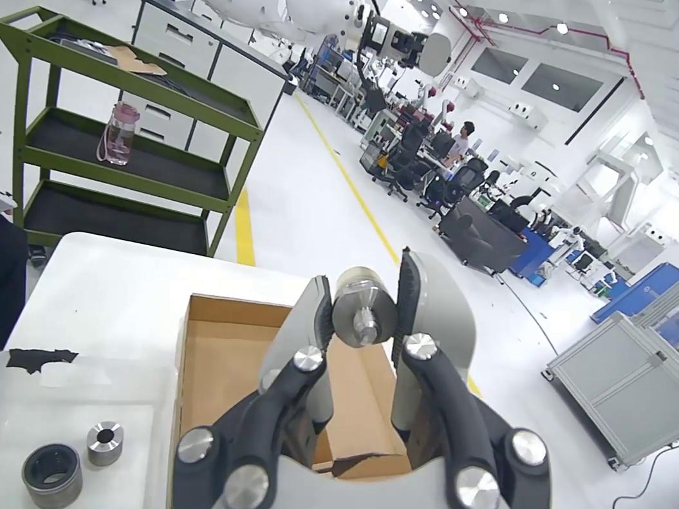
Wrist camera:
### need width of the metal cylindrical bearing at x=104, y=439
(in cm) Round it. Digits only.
4

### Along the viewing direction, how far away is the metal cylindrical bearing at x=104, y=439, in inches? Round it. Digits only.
14

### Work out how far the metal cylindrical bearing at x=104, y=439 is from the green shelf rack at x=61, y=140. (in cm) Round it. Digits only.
115

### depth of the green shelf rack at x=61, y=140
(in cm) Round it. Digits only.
95

